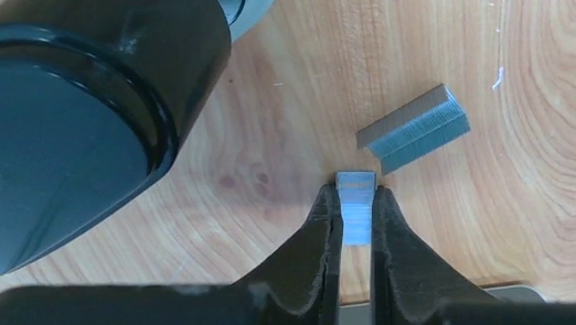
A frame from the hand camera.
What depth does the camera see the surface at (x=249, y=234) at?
16.9 centimetres.
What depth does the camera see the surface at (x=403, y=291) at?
7.2 centimetres.
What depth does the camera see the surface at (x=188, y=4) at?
6.5 centimetres.
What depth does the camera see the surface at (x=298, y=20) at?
11.3 centimetres.
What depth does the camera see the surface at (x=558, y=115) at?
12.4 centimetres.
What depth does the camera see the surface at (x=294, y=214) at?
16.0 centimetres.
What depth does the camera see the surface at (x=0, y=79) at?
5.6 centimetres.
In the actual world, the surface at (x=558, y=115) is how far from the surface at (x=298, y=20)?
7.7 centimetres.
